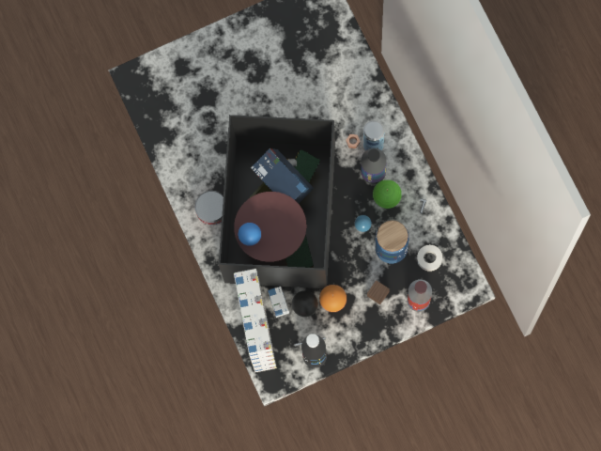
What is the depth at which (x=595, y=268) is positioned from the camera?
5.639 m

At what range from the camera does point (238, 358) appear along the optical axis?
18.392ft

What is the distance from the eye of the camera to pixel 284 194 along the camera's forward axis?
4.613 metres

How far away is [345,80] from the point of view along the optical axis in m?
4.849

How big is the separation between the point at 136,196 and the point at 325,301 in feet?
4.104

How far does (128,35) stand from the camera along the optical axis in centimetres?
585.9

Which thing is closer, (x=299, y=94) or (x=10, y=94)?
(x=299, y=94)

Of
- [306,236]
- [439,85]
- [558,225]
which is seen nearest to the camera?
[558,225]

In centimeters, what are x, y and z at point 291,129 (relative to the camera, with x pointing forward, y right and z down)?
(468.0, -2.2, -24.2)

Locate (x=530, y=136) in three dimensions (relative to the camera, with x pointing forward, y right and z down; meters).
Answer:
(4.297, 0.530, -0.205)

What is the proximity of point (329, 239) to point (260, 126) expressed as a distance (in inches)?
13.11

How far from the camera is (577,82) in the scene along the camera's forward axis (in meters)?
5.779

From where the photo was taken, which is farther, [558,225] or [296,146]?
[296,146]

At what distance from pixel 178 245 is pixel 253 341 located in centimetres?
132.6

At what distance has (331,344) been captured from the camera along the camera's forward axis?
4.686 metres

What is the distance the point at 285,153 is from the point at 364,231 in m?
0.295

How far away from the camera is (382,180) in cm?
473.0
